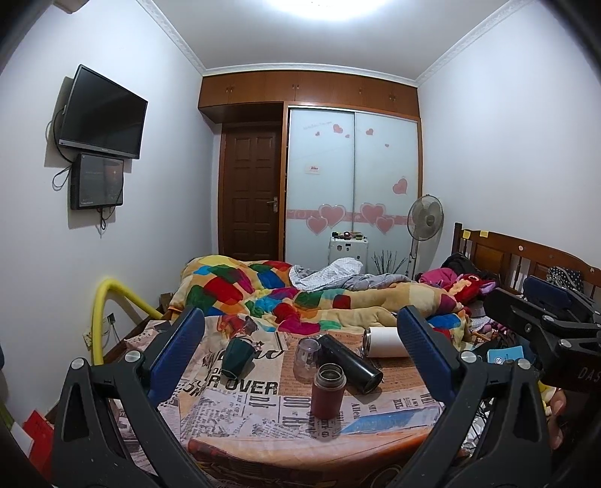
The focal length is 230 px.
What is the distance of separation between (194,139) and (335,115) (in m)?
1.600

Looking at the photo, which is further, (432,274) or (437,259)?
(437,259)

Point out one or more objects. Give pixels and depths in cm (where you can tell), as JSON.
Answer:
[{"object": "newspaper-print cloth", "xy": [240, 409], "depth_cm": 37.4}, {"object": "maroon flask", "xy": [328, 390], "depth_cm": 33.1}, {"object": "dark green cup", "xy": [237, 356], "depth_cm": 47.6}, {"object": "colourful quilt", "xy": [286, 297], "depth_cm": 106.9}, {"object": "white cup", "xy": [385, 342], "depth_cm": 51.3}, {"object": "clear cup", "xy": [307, 357]}]

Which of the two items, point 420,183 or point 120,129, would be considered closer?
point 120,129

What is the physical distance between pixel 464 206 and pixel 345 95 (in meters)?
1.686

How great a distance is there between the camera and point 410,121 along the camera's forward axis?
7.223 feet

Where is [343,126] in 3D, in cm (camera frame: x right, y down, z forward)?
(45.1, -124.9, 224.8)

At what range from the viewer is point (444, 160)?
71.80 inches

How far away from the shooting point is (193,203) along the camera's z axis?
2.409 m

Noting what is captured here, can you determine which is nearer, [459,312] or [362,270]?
[459,312]

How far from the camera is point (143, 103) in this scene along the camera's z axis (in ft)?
3.653

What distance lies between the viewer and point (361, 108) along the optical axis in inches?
85.38

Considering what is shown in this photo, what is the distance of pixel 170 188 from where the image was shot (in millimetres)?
1868

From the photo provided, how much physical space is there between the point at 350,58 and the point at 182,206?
7.809ft

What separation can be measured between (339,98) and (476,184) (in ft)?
5.438

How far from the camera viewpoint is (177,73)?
1515mm

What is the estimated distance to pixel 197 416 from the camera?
33.4 centimetres

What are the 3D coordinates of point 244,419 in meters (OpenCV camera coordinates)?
(-0.112, 0.353, 0.348)
